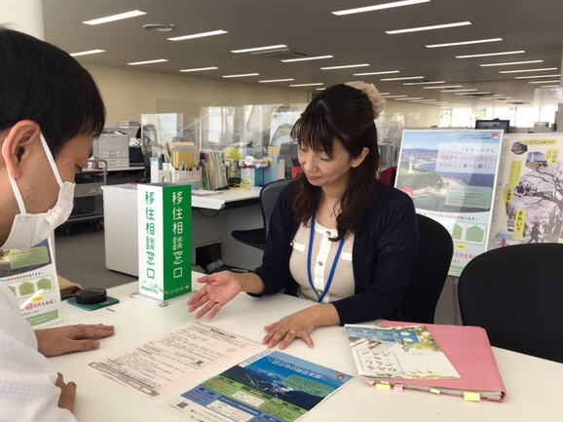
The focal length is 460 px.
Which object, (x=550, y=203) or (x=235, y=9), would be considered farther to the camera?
(x=235, y=9)

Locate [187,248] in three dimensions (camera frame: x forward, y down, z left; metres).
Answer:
(1.40, 0.11, 0.29)

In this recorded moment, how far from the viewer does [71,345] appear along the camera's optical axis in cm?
107

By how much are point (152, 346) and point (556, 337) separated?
1108mm

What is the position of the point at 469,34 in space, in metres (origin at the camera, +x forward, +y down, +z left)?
(7.27, -2.77, -2.96)

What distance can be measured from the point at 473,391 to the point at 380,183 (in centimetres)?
84

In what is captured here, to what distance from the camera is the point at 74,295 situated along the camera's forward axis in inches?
56.4

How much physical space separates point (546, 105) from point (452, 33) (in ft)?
10.9

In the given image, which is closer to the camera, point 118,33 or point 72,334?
point 72,334

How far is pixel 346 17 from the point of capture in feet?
21.1

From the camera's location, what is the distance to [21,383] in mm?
546

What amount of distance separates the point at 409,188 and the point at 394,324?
1499 mm

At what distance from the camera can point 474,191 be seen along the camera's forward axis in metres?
2.36

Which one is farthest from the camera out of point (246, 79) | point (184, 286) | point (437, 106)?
point (437, 106)

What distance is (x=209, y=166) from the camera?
427cm

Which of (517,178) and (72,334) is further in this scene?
(517,178)

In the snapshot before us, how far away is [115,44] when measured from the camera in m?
8.80

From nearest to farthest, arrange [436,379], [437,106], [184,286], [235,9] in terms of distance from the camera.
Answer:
[436,379]
[184,286]
[235,9]
[437,106]

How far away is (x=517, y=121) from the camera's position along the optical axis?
13.2 meters

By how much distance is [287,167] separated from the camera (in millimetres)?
5129

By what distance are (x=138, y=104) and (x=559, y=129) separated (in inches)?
419

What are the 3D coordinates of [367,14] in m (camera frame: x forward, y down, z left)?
(6.24, -2.66, -1.16)

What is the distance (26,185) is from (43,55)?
19cm
